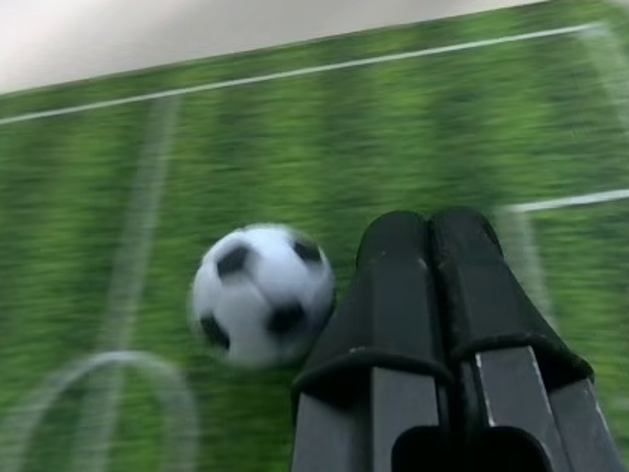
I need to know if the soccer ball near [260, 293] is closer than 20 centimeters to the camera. Yes
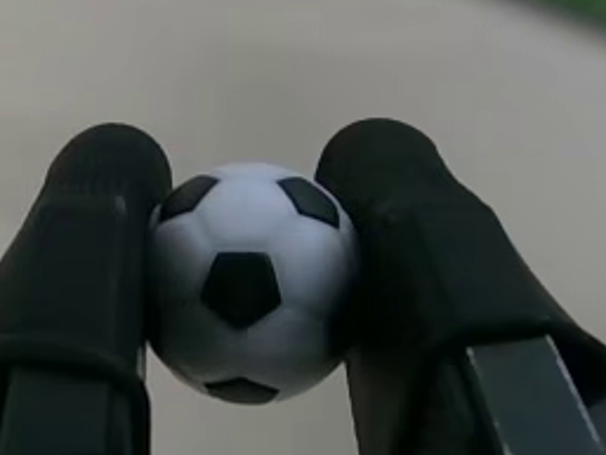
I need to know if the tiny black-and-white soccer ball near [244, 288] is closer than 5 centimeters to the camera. No
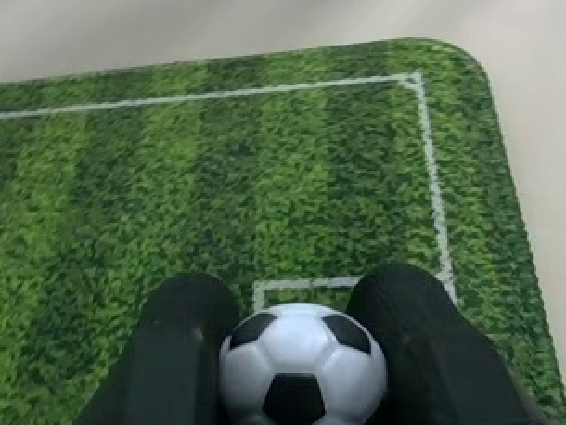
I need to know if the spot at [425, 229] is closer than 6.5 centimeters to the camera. No
